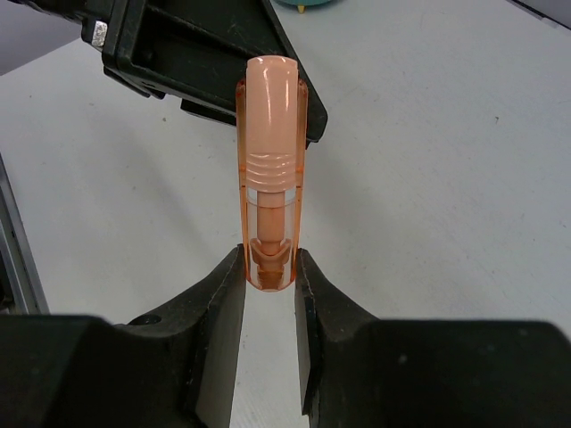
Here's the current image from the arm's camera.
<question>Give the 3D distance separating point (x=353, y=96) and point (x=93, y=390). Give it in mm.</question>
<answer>452 mm</answer>
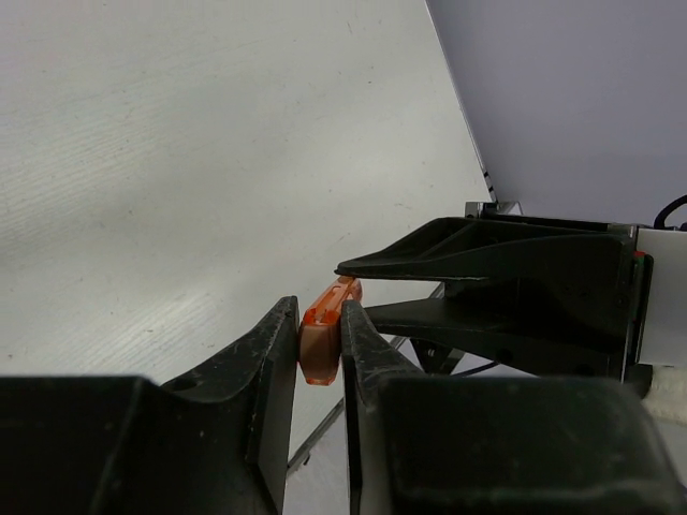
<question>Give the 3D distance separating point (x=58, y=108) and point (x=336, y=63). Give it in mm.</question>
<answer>307 mm</answer>
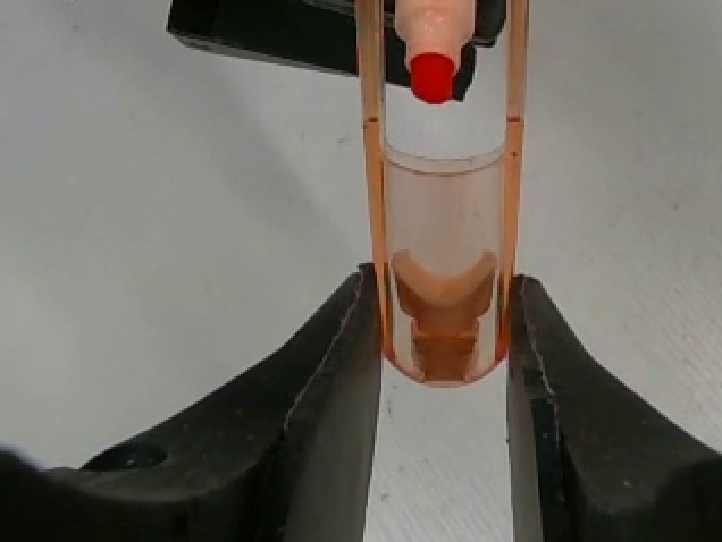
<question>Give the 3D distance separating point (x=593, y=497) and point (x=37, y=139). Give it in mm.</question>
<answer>401 mm</answer>
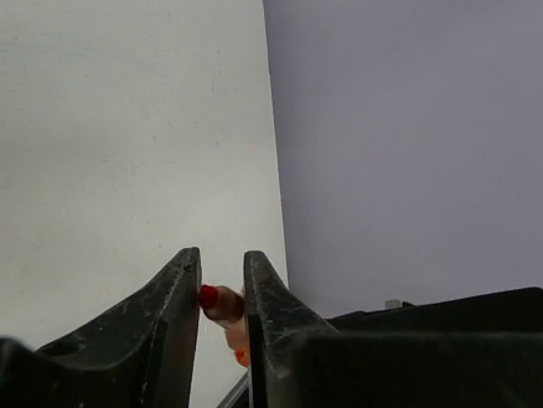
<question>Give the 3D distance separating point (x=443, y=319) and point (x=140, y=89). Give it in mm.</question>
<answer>327 mm</answer>
